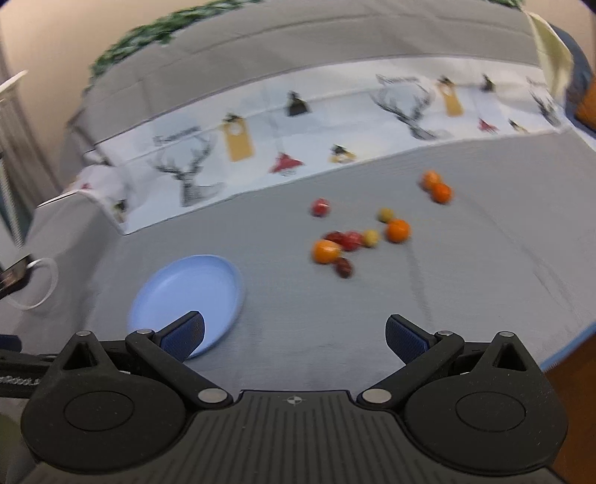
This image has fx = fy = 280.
Looking at this photo, what's the depth of pixel column 332, row 34?
(A) 19.0 cm
(B) 94.7 cm
(C) 55.4 cm
(D) 32.5 cm
(C) 55.4 cm
Need depth of pixel column 466, row 338 from the camera.
(A) 27.8 cm
(B) 43.8 cm
(A) 27.8 cm
Which of pixel column 360, row 35 and the scattered small fruits located at column 350, row 240 is at the front, depth-wise?
(A) pixel column 360, row 35
(B) the scattered small fruits located at column 350, row 240
(B) the scattered small fruits located at column 350, row 240
From where the camera sits, does pixel column 67, row 171 lie nearer than pixel column 333, row 309?
(A) Yes
(B) No
(B) No
Figure out the depth difference between pixel column 444, row 38 and the closer pixel column 312, row 273
(A) 12.7 cm
(B) 8.0 cm
(C) 5.1 cm
(A) 12.7 cm
In the actual world, the scattered small fruits located at column 350, row 240 is how far from pixel column 332, row 34?
(A) 80.7 cm
(B) 55.3 cm
(C) 38.0 cm
(D) 117.6 cm
(B) 55.3 cm
how far pixel column 360, row 35 from pixel column 444, row 38
(A) 26.8 cm
(B) 38.3 cm
(A) 26.8 cm
